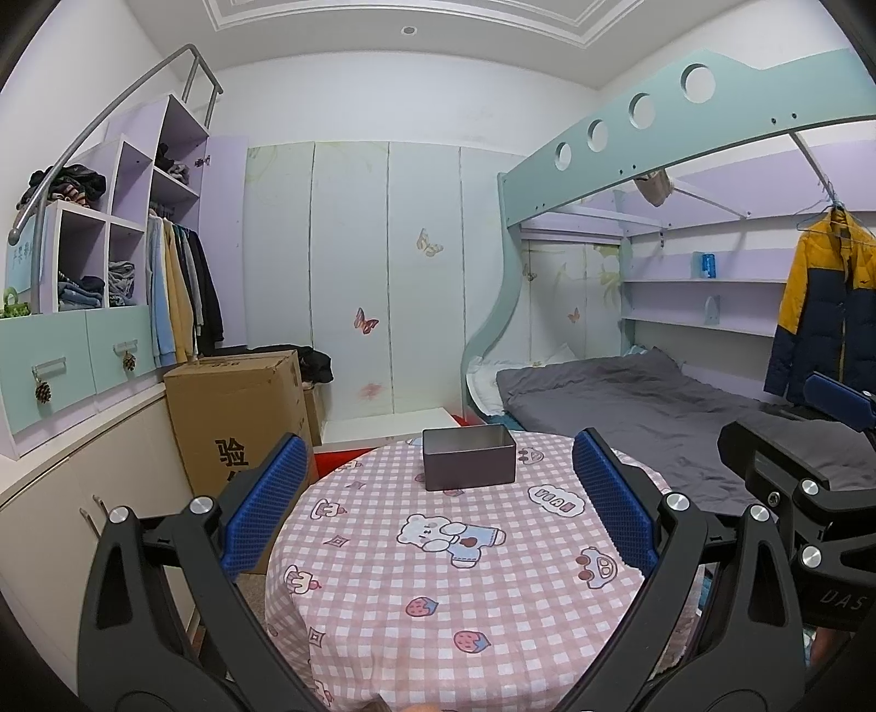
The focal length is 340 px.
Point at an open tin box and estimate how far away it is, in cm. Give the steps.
Location: (468, 458)
Edges: (422, 461), (516, 453)
Size in pixels = √((516 - 422)² + (461 - 453)²) = 94 px
Actual size ≈ 14.0 cm
Depth = focal length · actual size / size in pixels = 340 · 14.0 / 94 = 50.6 cm
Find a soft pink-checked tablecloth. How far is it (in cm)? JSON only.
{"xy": [438, 570], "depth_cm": 30.8}
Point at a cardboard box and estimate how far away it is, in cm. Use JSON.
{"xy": [236, 406], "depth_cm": 87.8}
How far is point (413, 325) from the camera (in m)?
1.722
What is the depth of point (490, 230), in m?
1.763
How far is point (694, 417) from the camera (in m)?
0.981
